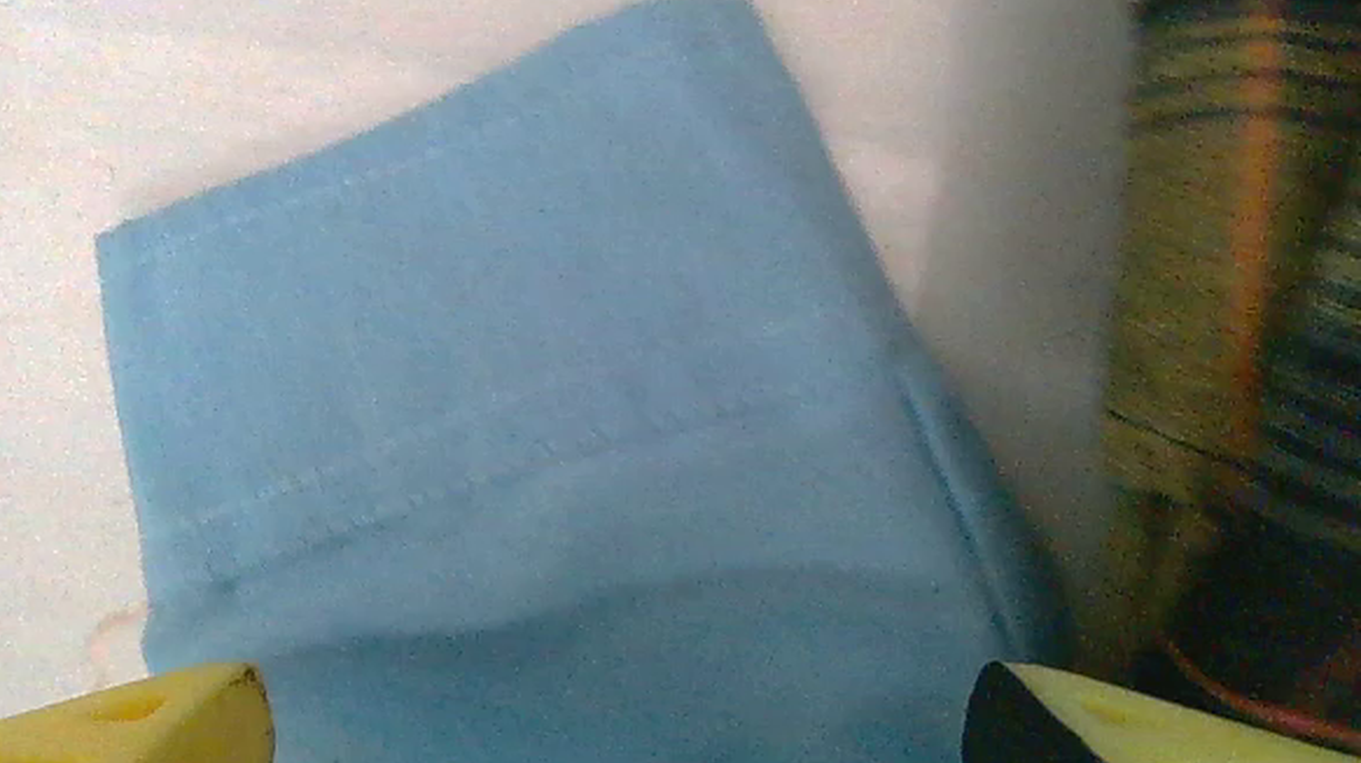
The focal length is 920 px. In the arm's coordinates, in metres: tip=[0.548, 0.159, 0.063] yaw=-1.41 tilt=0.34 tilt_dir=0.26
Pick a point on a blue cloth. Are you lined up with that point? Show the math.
Blue cloth: at (545, 428)
Spot straight below the gripper: (629, 612)
Error right in the picture ≈ -0.011 m
Error up in the picture ≈ 0.024 m
Picture right, in the arm's axes = (cos(yaw), sin(yaw)) = (cos(-1.41), sin(-1.41)) = (0.160, -0.987)
Picture up, in the arm's axes = (-sin(yaw), cos(yaw)) = (0.987, 0.160)
Move = error right × picture right + error up × picture up = -0.011 × (0.160, -0.987) + 0.024 × (0.987, 0.160) = (0.022, 0.015) m
New position = tip + move = (0.548, 0.159) + (0.022, 0.015) = (0.570, 0.174) m
Length of the move = √(0.022² + 0.015²) = 0.027 m
Lined up (within 0.02 m)? 0.027 ≥ 0.02, so no
